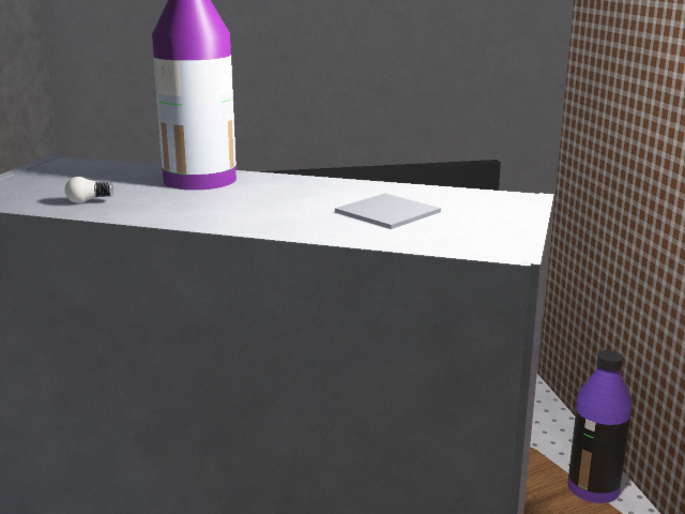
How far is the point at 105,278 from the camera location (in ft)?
2.288

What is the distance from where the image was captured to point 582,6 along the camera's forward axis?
1.413 meters

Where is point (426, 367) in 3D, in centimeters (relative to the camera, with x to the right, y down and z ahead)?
(6.5, 8.5, 64.0)

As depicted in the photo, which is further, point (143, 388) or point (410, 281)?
point (143, 388)

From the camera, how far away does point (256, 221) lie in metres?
0.684

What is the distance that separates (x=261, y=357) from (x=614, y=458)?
1.847 feet

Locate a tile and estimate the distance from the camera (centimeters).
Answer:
(387,210), 69.8 centimeters

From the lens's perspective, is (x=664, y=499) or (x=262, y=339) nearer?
(x=262, y=339)

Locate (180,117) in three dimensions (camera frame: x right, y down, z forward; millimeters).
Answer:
(-146, -126, 747)

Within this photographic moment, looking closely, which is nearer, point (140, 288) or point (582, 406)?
point (140, 288)

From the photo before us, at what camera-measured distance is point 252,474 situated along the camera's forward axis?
2.375 feet

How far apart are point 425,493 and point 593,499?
0.464 metres

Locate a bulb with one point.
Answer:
[87, 190]

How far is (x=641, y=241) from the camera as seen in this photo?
1283mm

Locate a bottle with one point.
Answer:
(600, 432)

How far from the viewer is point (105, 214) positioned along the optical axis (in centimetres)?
70.0

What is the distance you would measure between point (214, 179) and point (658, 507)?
0.921 meters

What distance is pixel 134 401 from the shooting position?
73.3 centimetres

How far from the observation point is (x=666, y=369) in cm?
124.1

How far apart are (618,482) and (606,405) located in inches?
4.63
